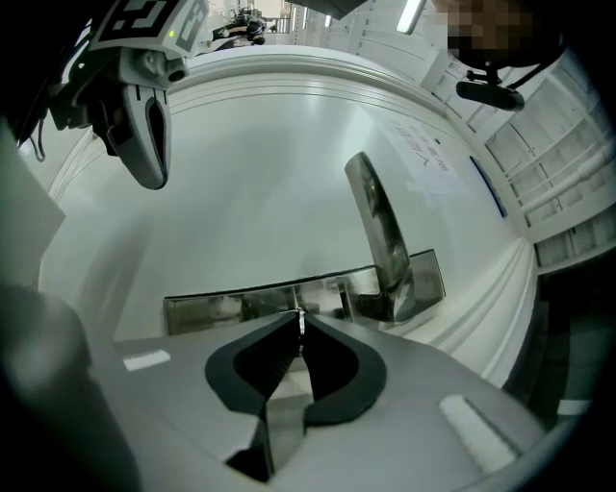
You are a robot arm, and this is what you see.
Checking the lock plate seen at [217, 309] against pixel [201, 225], the farther from the camera turns out to be pixel [201, 225].
Pixel [239, 201] is more remote from the camera than pixel [355, 344] by 9.5 cm.
As for pixel [323, 263] and pixel [275, 168], the farther away is pixel [275, 168].
In camera coordinates, pixel [212, 170] has a depth of 16.7 cm.
In the real scene, the lock plate seen at [217, 309] and pixel [239, 201] are separated by 11.9 cm, point to point.
Pixel [319, 221] has a depth from the camera of 16.1 cm.
Measured point to point, pixel [201, 225] and pixel [319, 221] are 13.4 cm apart.
